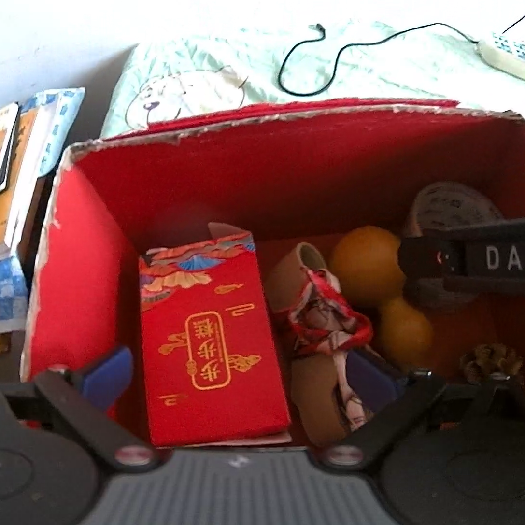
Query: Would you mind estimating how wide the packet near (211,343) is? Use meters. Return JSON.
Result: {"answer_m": 0.071}
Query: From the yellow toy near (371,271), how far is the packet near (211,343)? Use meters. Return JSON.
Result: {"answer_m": 0.099}
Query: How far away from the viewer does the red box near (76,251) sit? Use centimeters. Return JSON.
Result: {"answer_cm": 16.6}
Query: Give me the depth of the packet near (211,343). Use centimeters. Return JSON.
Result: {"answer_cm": 18.8}
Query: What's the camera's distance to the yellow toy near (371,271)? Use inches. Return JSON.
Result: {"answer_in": 7.8}
